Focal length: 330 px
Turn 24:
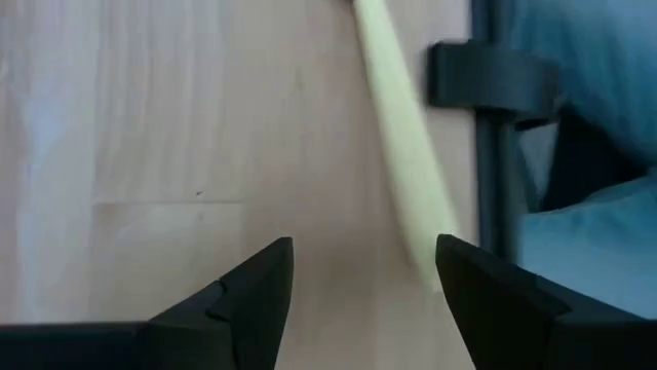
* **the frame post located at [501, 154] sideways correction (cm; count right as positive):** +6.3
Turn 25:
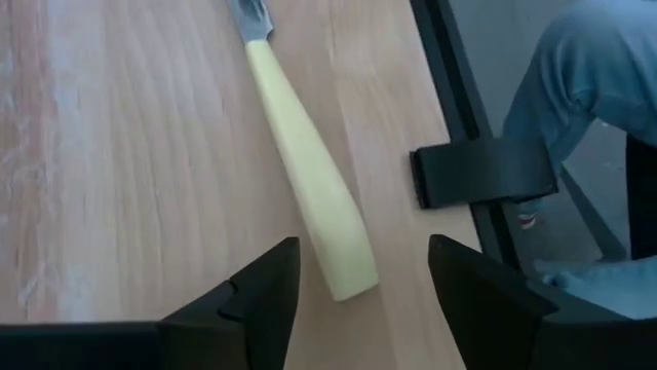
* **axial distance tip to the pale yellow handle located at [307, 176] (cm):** 2.6
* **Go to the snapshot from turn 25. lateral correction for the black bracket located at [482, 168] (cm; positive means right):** +5.1
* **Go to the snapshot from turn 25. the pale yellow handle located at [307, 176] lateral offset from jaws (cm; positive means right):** -1.9
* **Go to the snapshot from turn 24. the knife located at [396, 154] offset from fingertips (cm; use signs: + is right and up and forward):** +1.5, +2.3, +3.2
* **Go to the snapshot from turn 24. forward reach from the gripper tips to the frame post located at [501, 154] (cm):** 4.2
